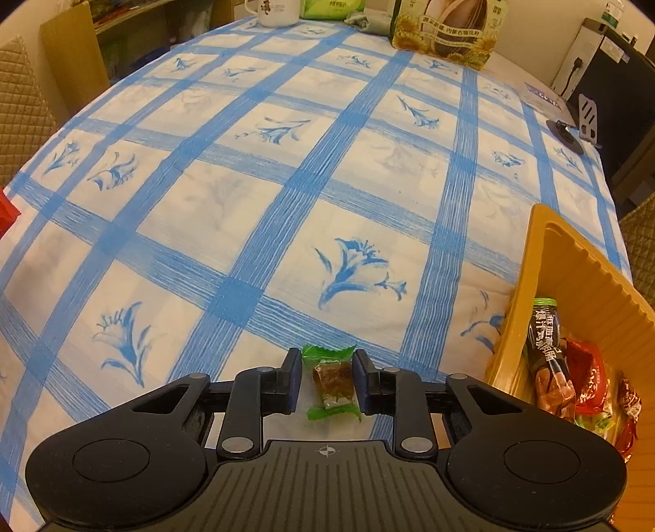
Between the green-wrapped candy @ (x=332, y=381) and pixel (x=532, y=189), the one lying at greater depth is pixel (x=532, y=189).
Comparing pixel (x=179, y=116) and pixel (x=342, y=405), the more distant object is pixel (x=179, y=116).
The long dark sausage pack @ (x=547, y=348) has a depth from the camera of 170mm.
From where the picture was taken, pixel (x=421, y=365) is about 179mm away.
